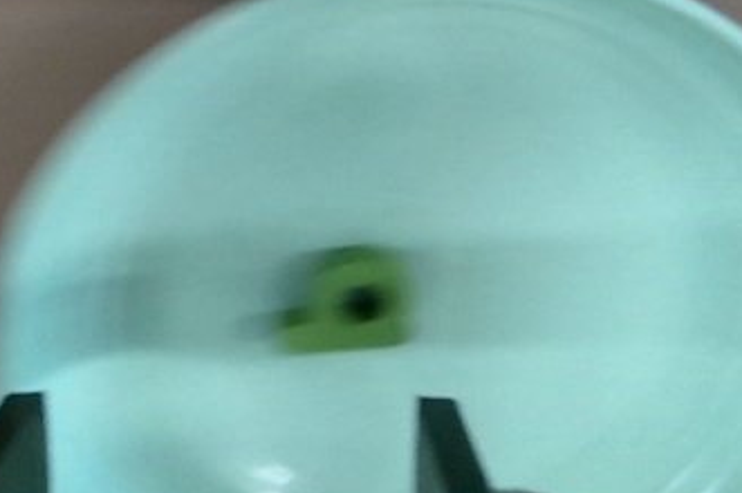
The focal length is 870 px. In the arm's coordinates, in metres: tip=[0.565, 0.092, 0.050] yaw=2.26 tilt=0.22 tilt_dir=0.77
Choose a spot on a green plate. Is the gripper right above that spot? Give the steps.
Green plate: pixel (615, 209)
Where the gripper would land: (243, 303)
Offset right in the picture ~ 0.088 m
Offset up in the picture ~ 0.022 m
Picture right, in the arm's axes = (cos(yaw), sin(yaw)) = (cos(2.26), sin(2.26)) = (-0.636, 0.772)
Picture up, in the arm's axes = (-sin(yaw), cos(yaw)) = (-0.772, -0.636)
Move = offset right * picture right + offset up * picture up = 0.088 * (-0.636, 0.772) + 0.022 * (-0.772, -0.636) = (-0.073, 0.054) m
Target = tip + move = (0.565, 0.092) + (-0.073, 0.054) = (0.492, 0.146) m
Distance to move = sqrt((-0.073)**2 + 0.054**2) = 0.091 m
Lined up (within 0.02 m)? 0.091 >= 0.02, so no
